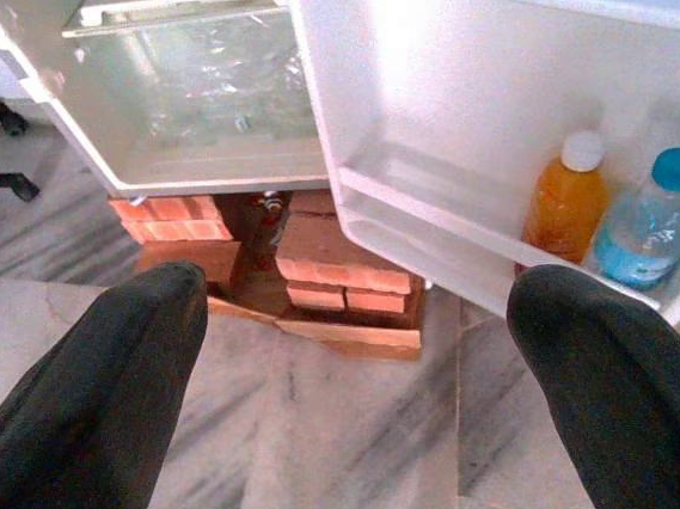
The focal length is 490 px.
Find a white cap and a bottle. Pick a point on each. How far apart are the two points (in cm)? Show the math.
White cap: at (583, 153), depth ≈ 37.7 cm
Bottle: at (570, 201), depth ≈ 40.1 cm
Difference in the image plane ≈ 3.4 cm
Depth difference = 40.1 − 37.7 = 2.4 cm
Straight-line distance = √(difference in the image plane² + depth difference²) = √(3.4² + 2.4²) = 4.2 cm
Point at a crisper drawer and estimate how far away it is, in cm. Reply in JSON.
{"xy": [169, 73], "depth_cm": 75.9}
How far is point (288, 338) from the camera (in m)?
0.88
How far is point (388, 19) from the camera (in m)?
0.43
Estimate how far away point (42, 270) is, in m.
1.07
